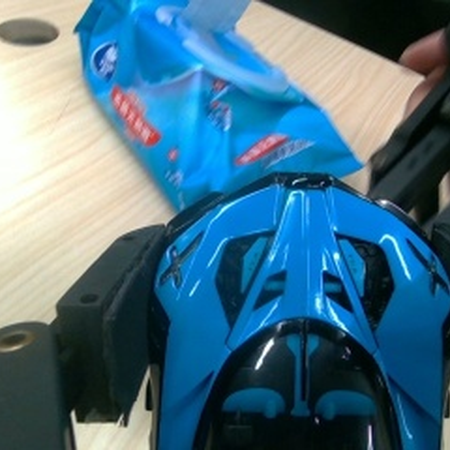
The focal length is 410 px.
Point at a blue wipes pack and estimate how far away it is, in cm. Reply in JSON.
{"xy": [218, 124], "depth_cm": 23.2}
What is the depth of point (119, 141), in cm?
28.5
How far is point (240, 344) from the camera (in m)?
0.074
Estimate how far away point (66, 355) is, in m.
0.063
